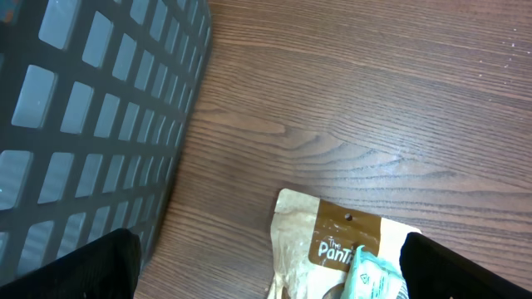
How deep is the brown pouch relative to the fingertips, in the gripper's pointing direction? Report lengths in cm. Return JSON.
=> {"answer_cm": 12.3}
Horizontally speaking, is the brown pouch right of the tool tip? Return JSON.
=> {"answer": true}
